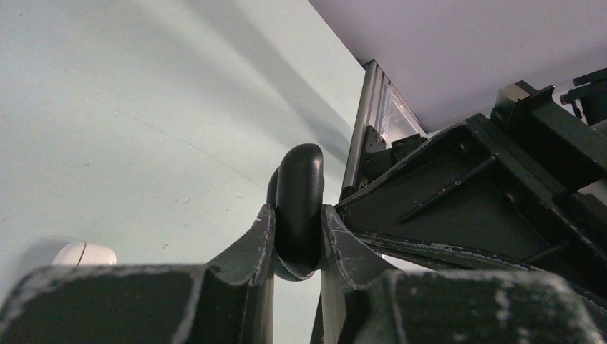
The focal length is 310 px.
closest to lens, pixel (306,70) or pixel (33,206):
pixel (33,206)
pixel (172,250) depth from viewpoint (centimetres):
32.7
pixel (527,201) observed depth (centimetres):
11.7
